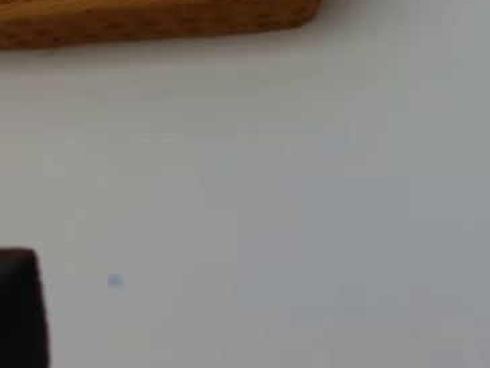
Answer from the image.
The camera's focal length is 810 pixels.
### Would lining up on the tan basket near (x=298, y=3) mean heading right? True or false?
False

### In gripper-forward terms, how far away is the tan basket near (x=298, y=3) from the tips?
Something like 39.4 cm.

